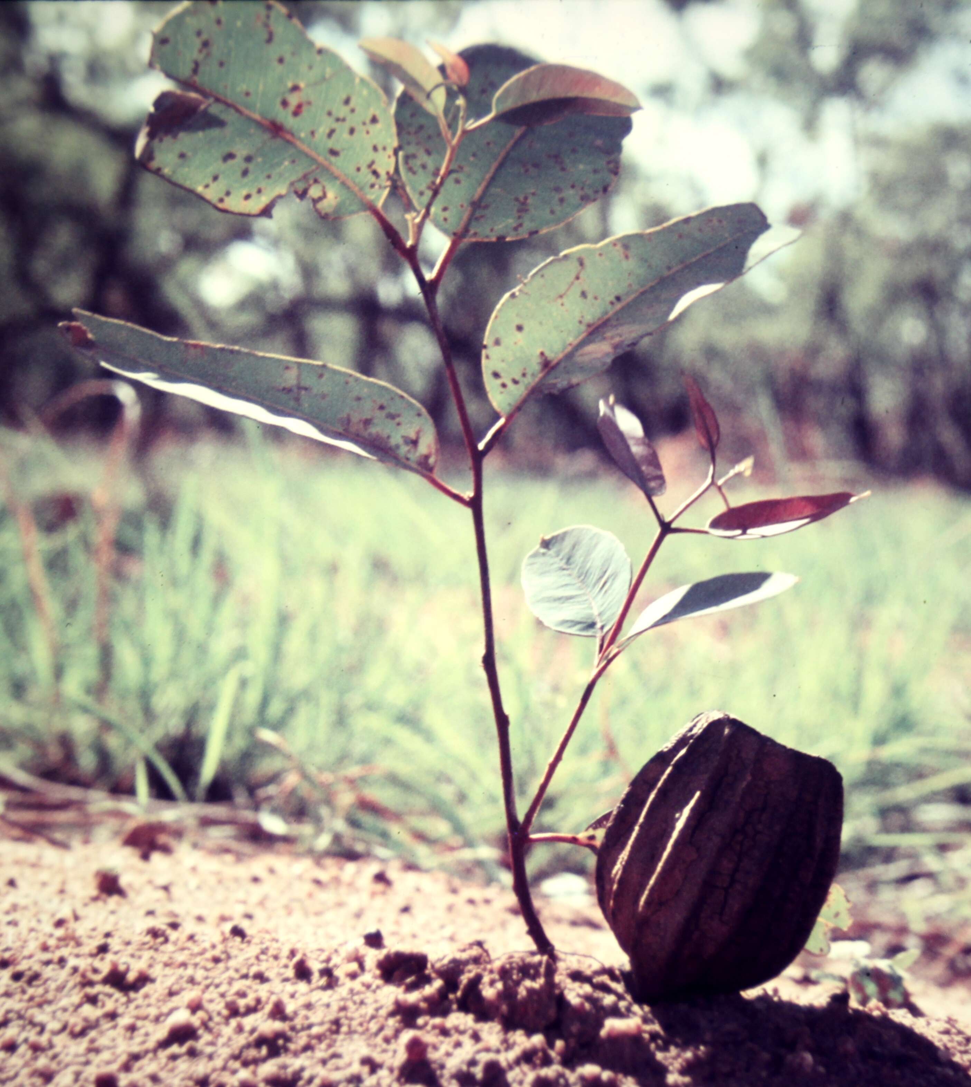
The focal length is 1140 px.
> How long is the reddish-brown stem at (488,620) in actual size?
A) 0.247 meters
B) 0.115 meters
B
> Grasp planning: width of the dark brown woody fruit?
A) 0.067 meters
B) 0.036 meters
B
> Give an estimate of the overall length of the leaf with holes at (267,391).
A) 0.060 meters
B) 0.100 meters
A
